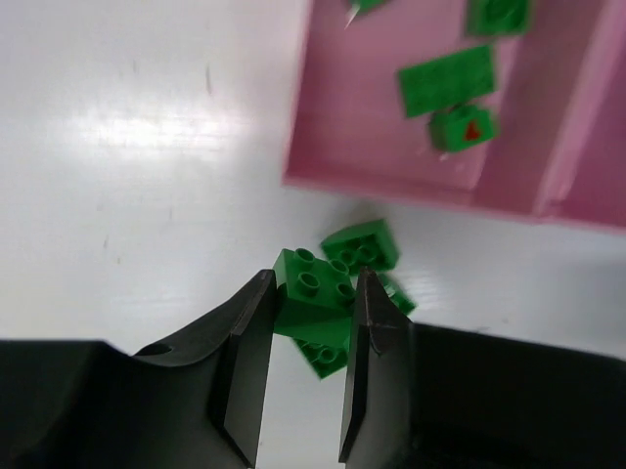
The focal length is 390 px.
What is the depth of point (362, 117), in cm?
24.7
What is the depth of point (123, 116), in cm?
23.6
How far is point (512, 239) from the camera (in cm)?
28.8
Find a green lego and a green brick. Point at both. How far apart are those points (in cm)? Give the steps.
Green lego: at (444, 82), depth ≈ 23.4 cm
Green brick: at (490, 17), depth ≈ 22.3 cm
Difference in the image plane ≈ 4.2 cm
Depth difference = 23.4 - 22.3 = 1.1 cm
Distance = √(difference in the image plane² + depth difference²) = √(4.2² + 1.1²) = 4.3 cm
